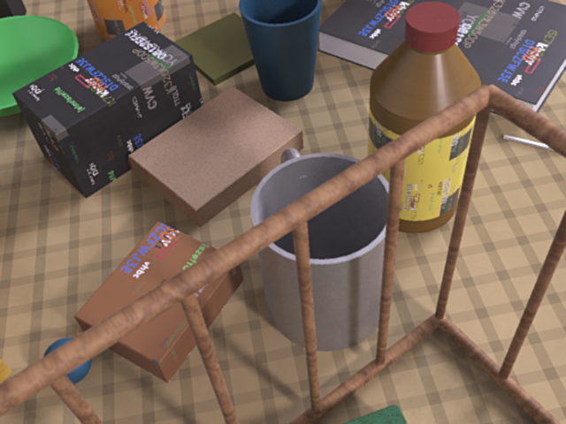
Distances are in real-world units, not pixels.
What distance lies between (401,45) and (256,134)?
0.160m

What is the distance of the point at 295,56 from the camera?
0.525m

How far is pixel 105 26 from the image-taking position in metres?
0.619

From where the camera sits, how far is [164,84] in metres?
0.503

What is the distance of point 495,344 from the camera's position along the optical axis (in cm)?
40.8

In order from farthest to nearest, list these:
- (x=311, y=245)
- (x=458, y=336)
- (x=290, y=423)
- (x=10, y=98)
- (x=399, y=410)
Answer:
(x=10, y=98), (x=311, y=245), (x=458, y=336), (x=290, y=423), (x=399, y=410)

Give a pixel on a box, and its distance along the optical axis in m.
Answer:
[215, 154], 0.503 m

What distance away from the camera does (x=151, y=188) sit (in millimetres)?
514

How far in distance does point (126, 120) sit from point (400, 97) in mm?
219

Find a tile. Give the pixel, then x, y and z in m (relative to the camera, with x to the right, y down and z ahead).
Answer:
[219,49], at (-0.059, -0.153, 0.611)

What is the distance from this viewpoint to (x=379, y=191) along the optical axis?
0.379m

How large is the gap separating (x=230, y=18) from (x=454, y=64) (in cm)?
32.1

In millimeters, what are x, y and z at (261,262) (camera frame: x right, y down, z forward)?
(-13, 30, 381)

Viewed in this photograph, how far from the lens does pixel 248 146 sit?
50.6 cm

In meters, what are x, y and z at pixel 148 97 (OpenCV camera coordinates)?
(-0.103, -0.088, 0.498)

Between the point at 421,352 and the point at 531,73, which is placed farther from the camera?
the point at 531,73

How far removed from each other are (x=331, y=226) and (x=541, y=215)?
0.515ft

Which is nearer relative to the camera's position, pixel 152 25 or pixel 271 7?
pixel 271 7

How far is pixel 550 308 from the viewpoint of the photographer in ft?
1.379
